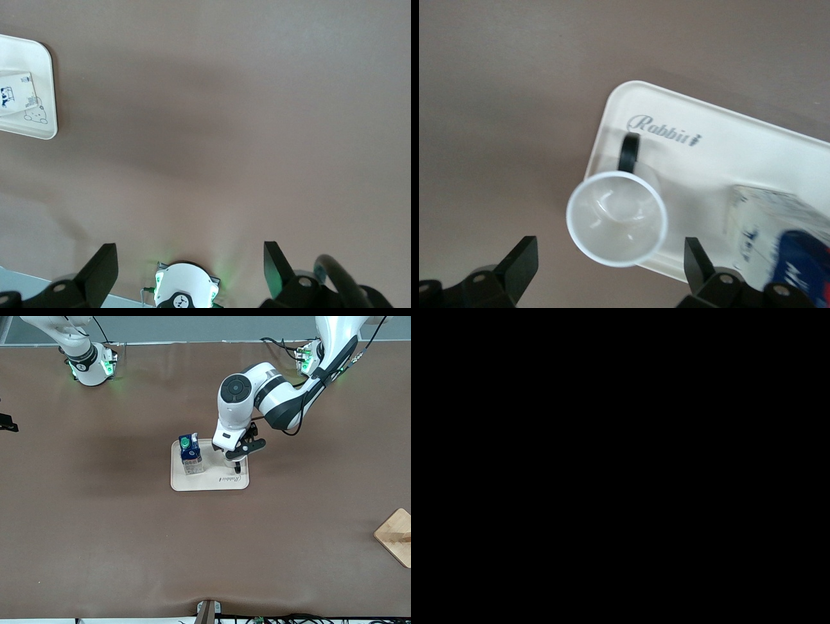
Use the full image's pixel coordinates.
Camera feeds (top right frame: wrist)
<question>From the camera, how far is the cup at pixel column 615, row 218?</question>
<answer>about 32.3 cm</answer>
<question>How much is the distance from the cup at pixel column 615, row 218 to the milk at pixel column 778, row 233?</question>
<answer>about 18.6 cm</answer>
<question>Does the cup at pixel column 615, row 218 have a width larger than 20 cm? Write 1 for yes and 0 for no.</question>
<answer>0</answer>
